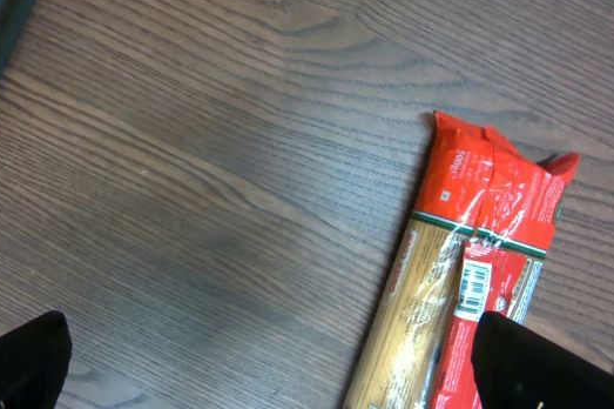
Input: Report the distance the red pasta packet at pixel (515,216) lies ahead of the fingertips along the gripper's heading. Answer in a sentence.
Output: The axial distance from the jaws to the red pasta packet at pixel (515,216) is 4.7 in.
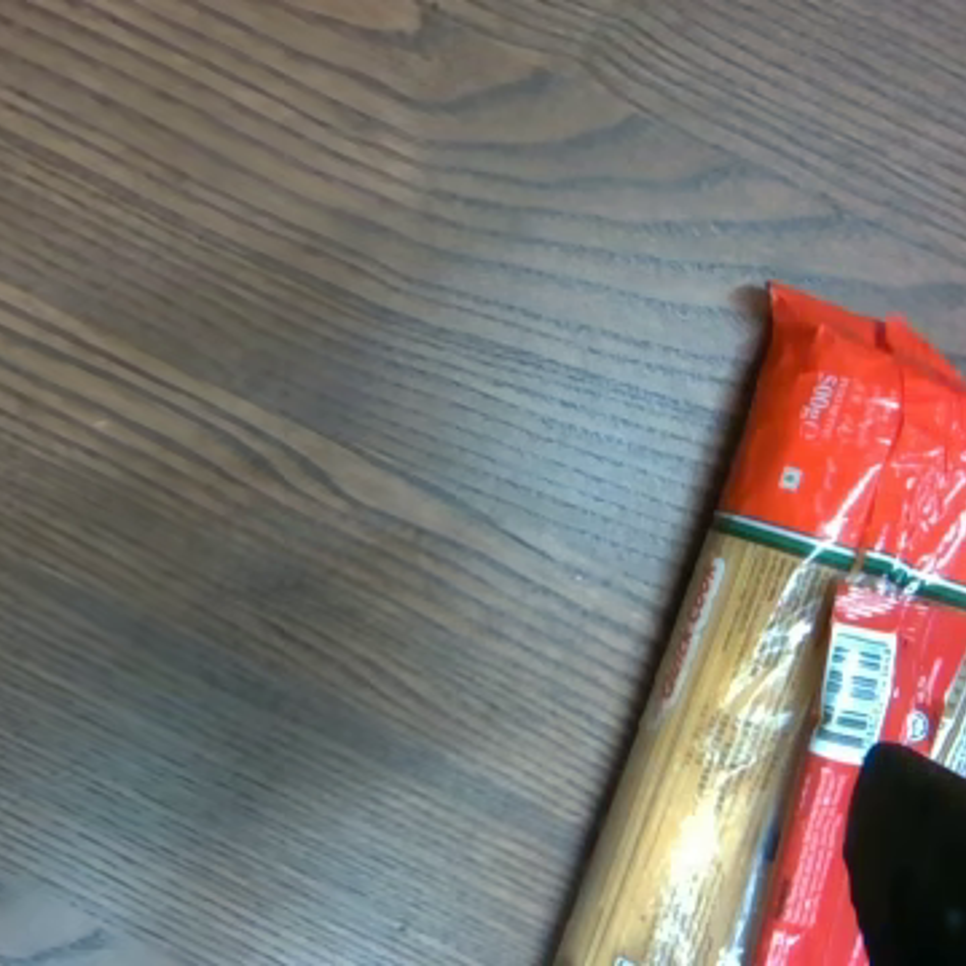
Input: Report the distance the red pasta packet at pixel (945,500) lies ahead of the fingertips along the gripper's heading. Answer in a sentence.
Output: The axial distance from the jaws to the red pasta packet at pixel (945,500) is 4.7 in.
